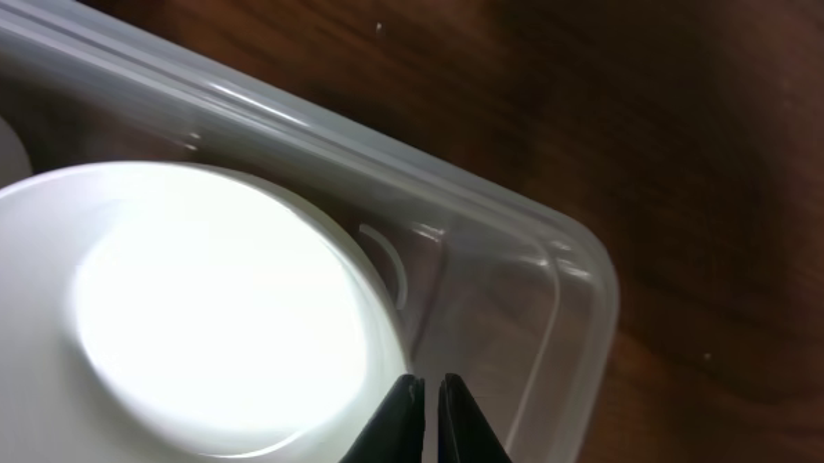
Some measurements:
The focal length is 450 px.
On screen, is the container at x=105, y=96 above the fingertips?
yes
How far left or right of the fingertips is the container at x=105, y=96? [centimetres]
11.3 to the left
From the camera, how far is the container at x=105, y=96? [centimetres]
15.6
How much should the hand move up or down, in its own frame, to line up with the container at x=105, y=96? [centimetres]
5.5 up
